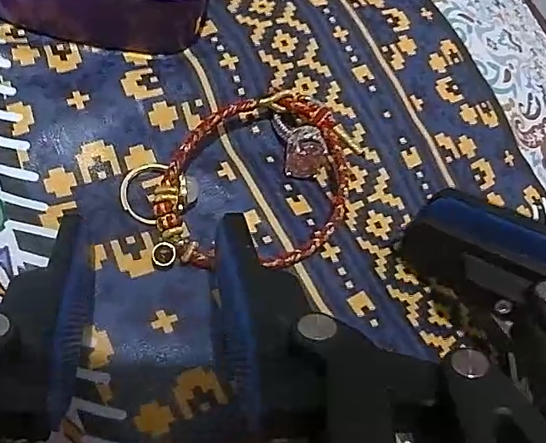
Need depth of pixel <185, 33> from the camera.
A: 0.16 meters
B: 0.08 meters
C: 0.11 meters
A

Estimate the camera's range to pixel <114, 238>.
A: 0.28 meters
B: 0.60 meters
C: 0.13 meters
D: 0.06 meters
C

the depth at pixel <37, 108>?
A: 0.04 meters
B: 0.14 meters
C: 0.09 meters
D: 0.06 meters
B

